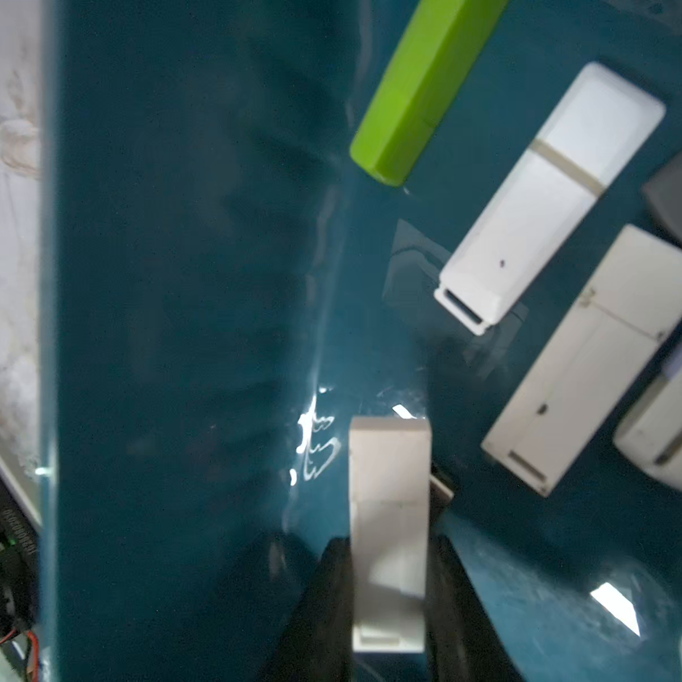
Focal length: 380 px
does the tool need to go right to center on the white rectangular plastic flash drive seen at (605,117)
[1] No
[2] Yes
2
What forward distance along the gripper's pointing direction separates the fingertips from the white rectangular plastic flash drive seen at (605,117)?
2.3 cm
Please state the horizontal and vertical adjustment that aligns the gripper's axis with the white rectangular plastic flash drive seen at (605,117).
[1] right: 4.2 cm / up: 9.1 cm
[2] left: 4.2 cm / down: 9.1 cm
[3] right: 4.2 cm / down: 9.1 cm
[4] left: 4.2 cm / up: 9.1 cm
1
